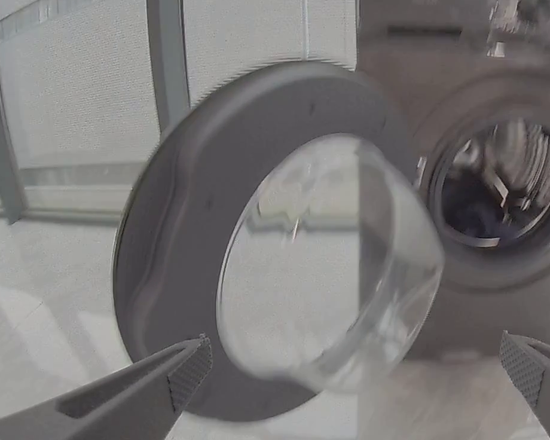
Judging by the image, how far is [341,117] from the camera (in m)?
0.301

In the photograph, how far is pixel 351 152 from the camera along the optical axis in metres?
0.318

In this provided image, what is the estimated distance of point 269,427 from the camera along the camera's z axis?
63.1 centimetres

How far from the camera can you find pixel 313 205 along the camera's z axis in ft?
0.983

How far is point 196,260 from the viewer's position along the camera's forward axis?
0.247 metres

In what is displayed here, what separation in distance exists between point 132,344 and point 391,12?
1.686 feet

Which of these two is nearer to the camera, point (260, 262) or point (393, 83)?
point (260, 262)

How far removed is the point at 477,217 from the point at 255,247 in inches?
23.83

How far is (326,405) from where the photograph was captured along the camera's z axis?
654mm

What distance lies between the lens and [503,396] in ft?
1.777

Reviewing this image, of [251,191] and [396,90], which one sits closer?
[251,191]

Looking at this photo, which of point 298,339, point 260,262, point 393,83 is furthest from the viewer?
point 393,83

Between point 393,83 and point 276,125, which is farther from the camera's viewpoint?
point 393,83

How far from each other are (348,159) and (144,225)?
0.668ft

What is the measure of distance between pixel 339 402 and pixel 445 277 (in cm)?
37.2

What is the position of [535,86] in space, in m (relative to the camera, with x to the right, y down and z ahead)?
(0.421, -0.218, 0.361)

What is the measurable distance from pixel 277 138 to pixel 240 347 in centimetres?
20.2

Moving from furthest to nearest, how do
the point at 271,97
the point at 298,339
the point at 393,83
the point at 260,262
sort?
the point at 393,83 → the point at 298,339 → the point at 260,262 → the point at 271,97

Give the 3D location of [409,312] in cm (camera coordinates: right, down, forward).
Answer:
(17.9, 13.1, 39.2)

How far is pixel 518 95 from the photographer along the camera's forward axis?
1.248ft

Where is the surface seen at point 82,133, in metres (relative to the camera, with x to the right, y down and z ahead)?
(-1.058, -0.435, 1.557)

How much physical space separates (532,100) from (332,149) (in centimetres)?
39.4

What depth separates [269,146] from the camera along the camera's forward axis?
25.9 cm
